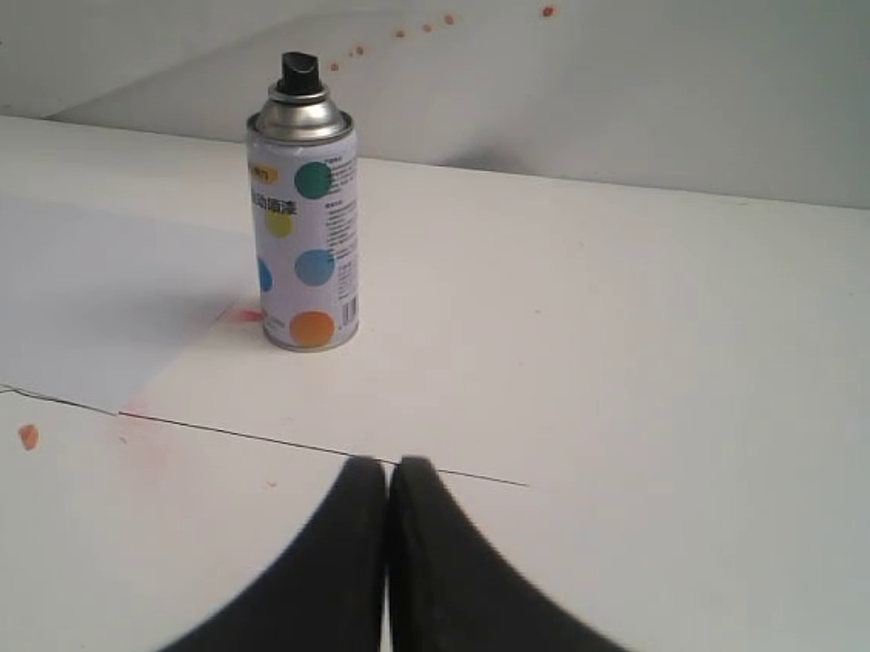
Let me know whether the can exceeds 1 inch in width. Yes.
how far away is the paper from the camera in this shot
I need it in inches. A rough figure will do. Write numbers in words. Twenty inches.
What distance separates the can from the camera (inches)? A rough figure will do. Write numbers in words. Sixteen inches.
